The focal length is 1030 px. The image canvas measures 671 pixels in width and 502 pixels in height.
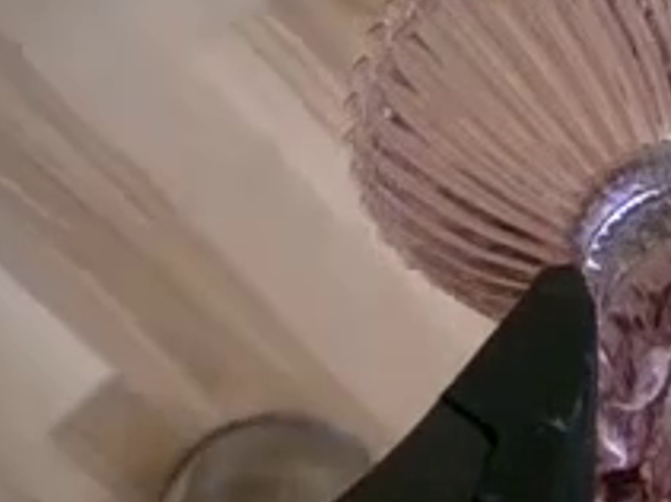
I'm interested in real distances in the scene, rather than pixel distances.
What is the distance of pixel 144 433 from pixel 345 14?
0.15m

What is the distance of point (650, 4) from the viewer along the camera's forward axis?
0.14m

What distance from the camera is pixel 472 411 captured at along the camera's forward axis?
2.89 inches

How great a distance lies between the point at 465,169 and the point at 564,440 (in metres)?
0.08

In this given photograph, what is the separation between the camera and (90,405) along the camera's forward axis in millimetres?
361

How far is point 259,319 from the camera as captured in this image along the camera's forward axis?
0.35m

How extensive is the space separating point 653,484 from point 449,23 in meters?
0.08

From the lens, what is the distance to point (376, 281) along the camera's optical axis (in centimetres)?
34.2

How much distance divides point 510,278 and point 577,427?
0.07 m

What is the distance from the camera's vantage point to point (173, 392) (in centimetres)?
35.8

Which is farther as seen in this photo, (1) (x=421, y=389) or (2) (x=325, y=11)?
(1) (x=421, y=389)

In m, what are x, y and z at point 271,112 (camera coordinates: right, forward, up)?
(-0.018, 0.326, 0.043)

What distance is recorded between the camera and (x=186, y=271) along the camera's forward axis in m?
0.34

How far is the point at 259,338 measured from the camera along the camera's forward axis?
35.1 cm

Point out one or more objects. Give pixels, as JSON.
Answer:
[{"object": "pink glass holder", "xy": [580, 131]}]

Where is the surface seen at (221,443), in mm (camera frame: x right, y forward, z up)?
(-35, 362, -62)
